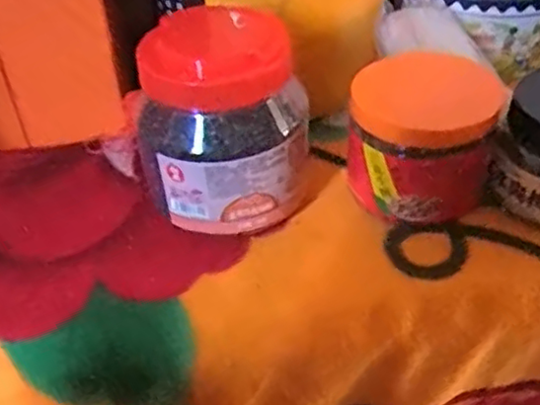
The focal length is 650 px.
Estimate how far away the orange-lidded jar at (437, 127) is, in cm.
46.0
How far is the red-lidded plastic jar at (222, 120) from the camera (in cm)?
44.9
